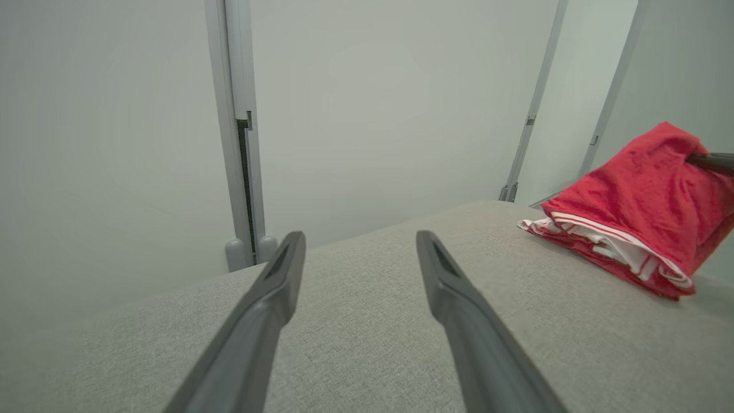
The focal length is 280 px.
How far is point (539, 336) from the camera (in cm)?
24.0
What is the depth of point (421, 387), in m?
0.19
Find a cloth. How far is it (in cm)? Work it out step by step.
Position in the image: (643, 215)
Edges: (603, 268), (675, 127)
Apparent size = √((675 - 603)² + (268 - 127)²) = 158 px
True size ≈ 20.6 cm
Distance = focal length · true size / apparent size = 280 · 20.6 / 158 = 36.5 cm
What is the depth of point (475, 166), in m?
0.99
